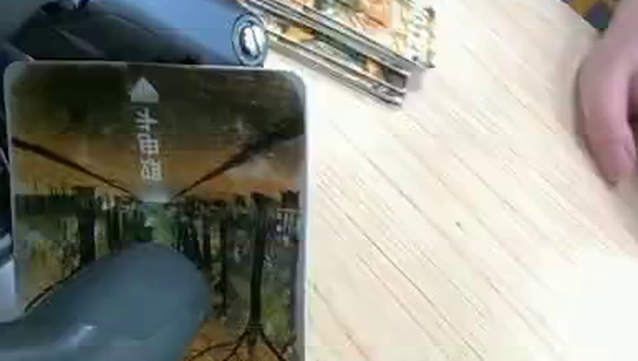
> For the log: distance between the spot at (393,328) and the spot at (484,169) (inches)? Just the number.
4.0
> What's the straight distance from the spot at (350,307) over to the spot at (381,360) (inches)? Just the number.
0.8
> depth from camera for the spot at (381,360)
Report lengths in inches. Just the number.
9.6
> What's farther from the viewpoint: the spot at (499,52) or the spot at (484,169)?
spot at (499,52)
